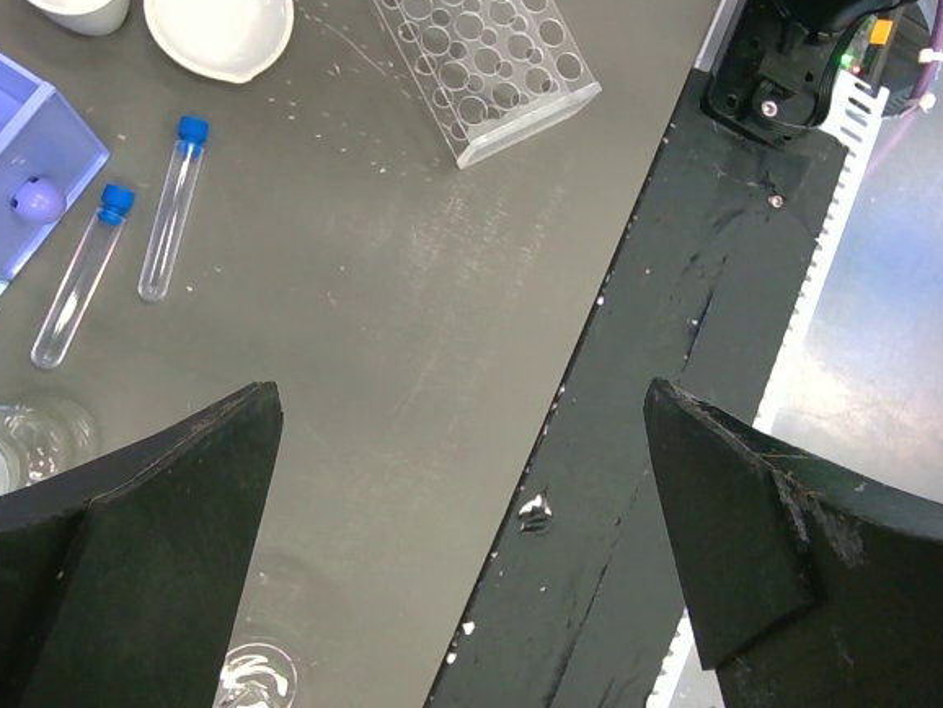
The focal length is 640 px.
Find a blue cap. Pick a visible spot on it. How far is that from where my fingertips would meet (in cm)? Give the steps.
Where the fingertips would meet: at (459, 399), depth ≈ 14.9 cm
Blue cap: at (118, 198), depth ≈ 29.1 cm
Ahead = object depth - fingertip depth = 29.1 - 14.9 = 14.2 cm
Right of the fingertips ≈ -15.6 cm
Down from the fingertips ≈ -7.4 cm
Total distance = √(ahead² + right² + down²) = √(14.2² + (-15.6)² + (-7.4)²) = 22.4 cm
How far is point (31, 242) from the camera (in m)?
0.29
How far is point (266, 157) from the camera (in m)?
0.32
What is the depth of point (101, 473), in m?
0.09
